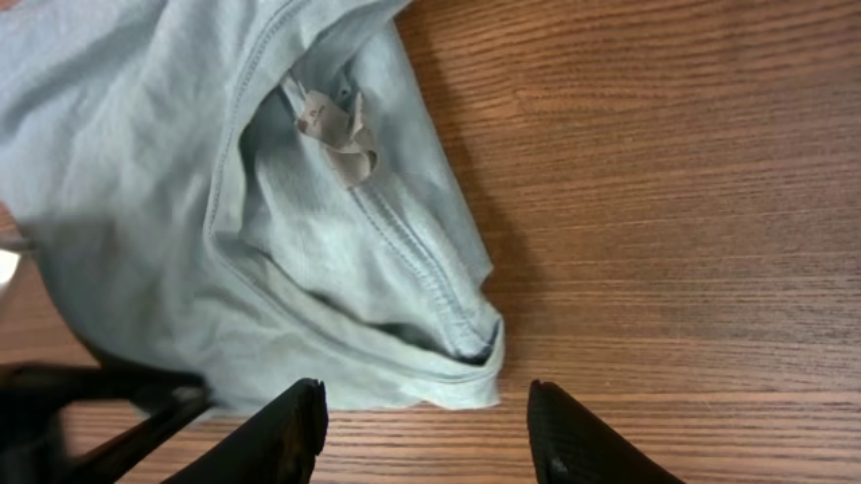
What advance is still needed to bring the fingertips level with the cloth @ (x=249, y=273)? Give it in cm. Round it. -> 12
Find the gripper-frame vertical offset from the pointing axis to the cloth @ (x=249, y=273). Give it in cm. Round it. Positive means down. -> 3
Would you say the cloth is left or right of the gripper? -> left
